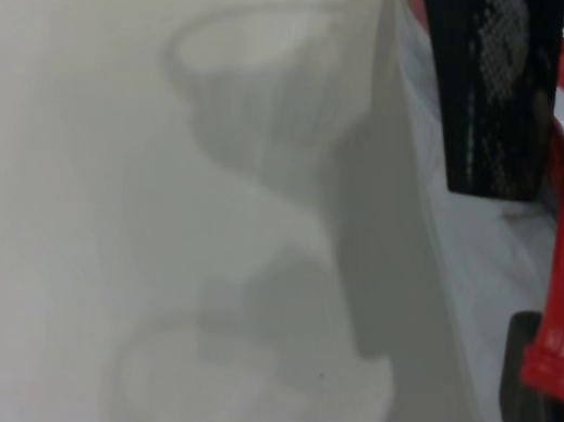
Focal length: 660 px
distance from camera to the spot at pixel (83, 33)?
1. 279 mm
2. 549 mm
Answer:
1
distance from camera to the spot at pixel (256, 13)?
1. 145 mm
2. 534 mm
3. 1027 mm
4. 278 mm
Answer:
4
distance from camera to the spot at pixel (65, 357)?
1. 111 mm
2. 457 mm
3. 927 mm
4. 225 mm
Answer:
4
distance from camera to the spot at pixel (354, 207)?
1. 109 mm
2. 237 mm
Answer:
2
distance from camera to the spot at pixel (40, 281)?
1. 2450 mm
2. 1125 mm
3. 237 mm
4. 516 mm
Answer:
3
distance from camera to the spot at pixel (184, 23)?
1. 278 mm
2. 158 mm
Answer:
1
